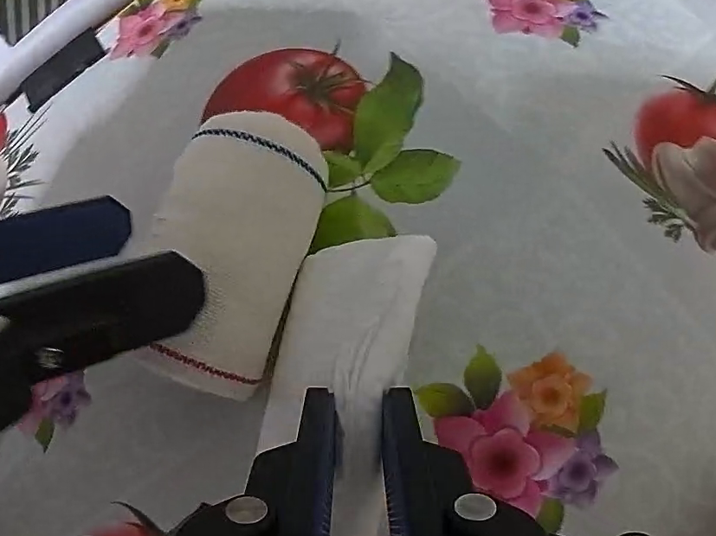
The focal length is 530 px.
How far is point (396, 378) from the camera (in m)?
0.124
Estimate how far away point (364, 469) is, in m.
0.116
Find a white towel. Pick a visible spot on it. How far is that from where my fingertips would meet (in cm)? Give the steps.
Where the fingertips would meet: at (356, 418), depth ≈ 12.9 cm
White towel: at (241, 204), depth ≈ 13.2 cm
Ahead = object depth − fingertip depth = 13.2 − 12.9 = 0.3 cm
Right of the fingertips ≈ -2.9 cm
Down from the fingertips ≈ -5.4 cm
Distance = √(ahead² + right² + down²) = √(0.3² + (-2.9)² + (-5.4)²) = 6.1 cm
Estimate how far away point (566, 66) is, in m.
0.184
